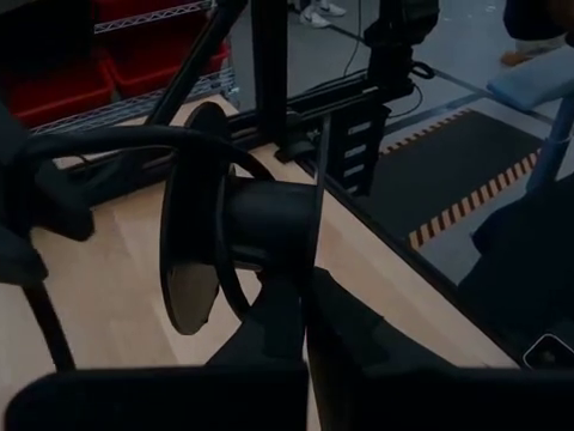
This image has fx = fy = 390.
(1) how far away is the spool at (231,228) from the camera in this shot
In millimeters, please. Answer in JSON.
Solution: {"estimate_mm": 115}
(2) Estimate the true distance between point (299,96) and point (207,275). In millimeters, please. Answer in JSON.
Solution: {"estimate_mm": 547}
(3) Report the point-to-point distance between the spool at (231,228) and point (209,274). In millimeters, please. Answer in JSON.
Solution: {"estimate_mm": 24}
